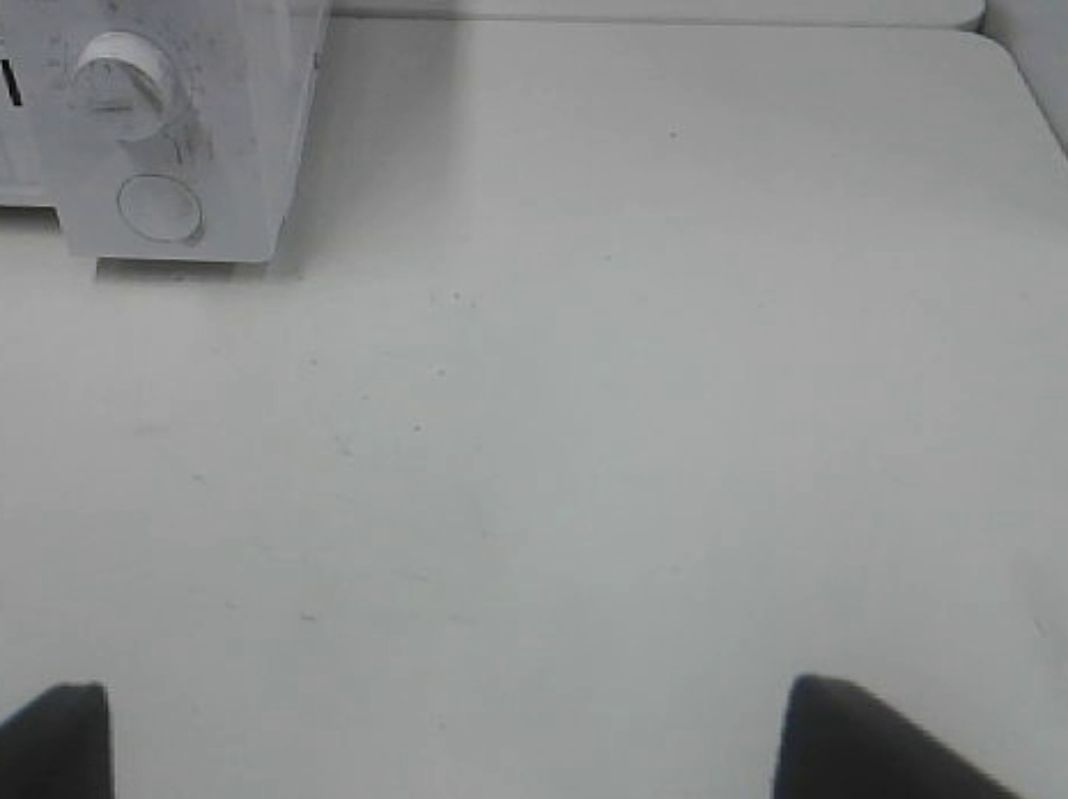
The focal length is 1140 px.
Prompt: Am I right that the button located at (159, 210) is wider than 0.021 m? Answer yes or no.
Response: Yes.

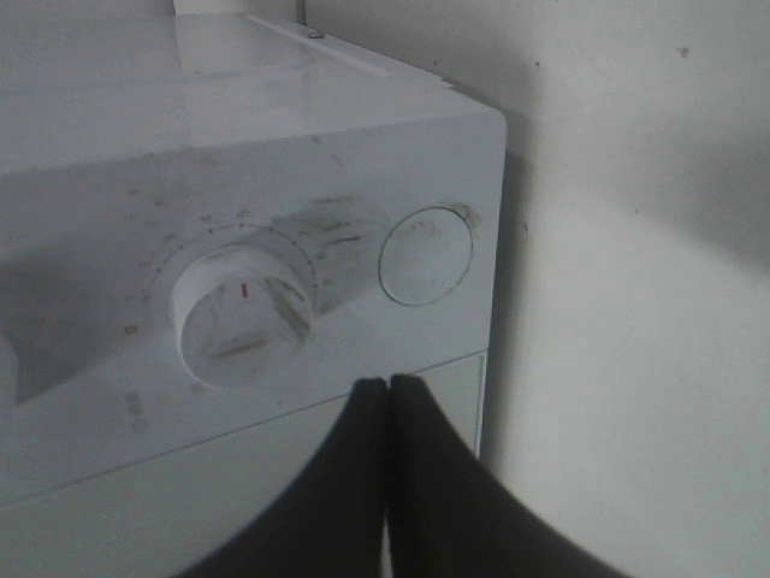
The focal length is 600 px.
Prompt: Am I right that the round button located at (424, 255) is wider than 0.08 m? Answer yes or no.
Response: No.

